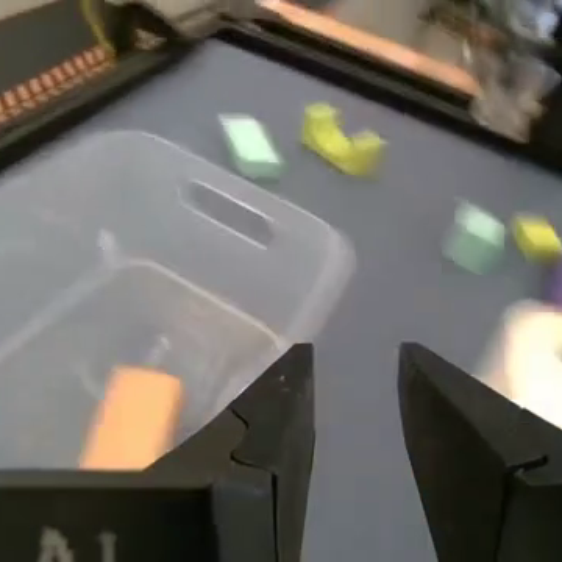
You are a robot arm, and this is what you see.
State whether the mint-teal cube located at (x=476, y=239) appears left or right of the gripper.
A: left
B: right
Answer: B
How far is it, along the gripper's heading, from the fingertips to the mint-teal cube located at (x=476, y=239)?
A: 9.5 cm
B: 5.8 cm
C: 15.4 cm
D: 25.0 cm
Answer: D
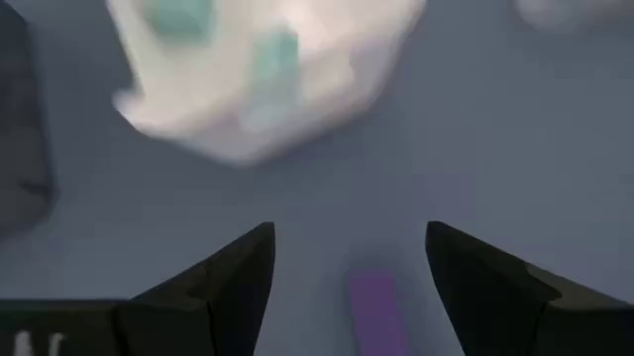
State whether the purple bar appears left or right of the gripper.
A: right
B: left
Answer: A
How far is it, along the gripper's heading, from the fingertips to the pale mint block located at (x=179, y=19)?
A: 32.1 cm
B: 20.3 cm
C: 12.9 cm
Answer: C
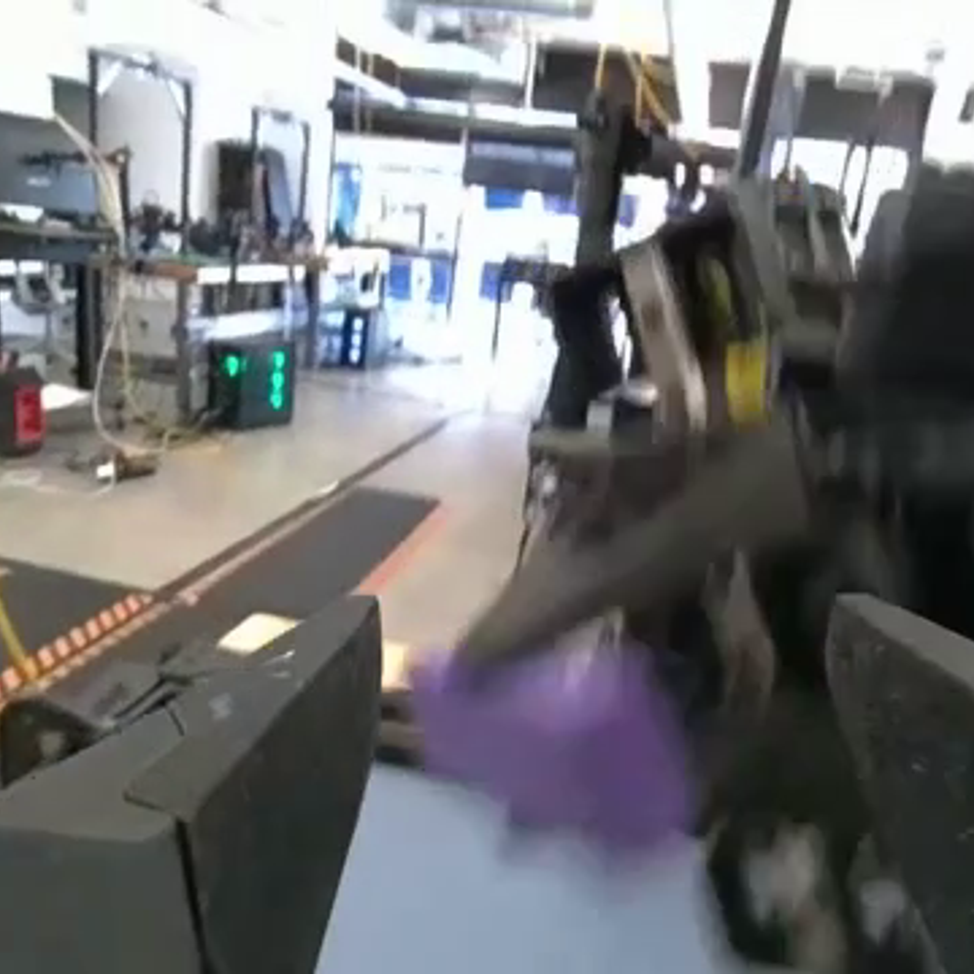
How far is it, along the gripper's heading, from the fingertips to the purple block?
A: 2.6 cm
B: 8.0 cm
C: 4.6 cm
Answer: A
